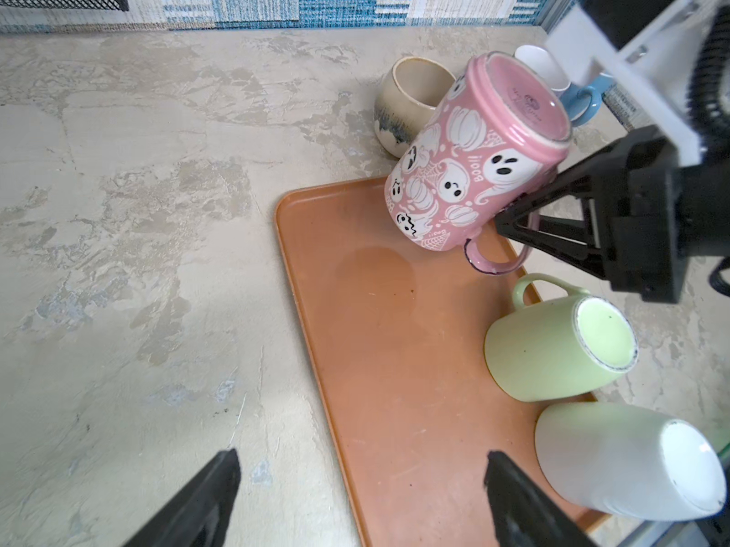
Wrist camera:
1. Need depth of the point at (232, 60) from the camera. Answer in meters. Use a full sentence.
The distance between the lens and the point at (232, 60) is 0.415 meters.
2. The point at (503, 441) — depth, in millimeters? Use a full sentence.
From the lens, the point at (503, 441) is about 298 millimeters away.
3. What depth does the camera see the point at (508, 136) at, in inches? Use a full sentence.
The distance between the lens and the point at (508, 136) is 6.9 inches.
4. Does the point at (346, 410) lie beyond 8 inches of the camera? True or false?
true
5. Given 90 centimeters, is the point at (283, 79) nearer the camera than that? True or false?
true
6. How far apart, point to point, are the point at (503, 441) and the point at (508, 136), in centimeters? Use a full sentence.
A string stretched from the point at (503, 441) to the point at (508, 136) would measure 26.0 centimeters.
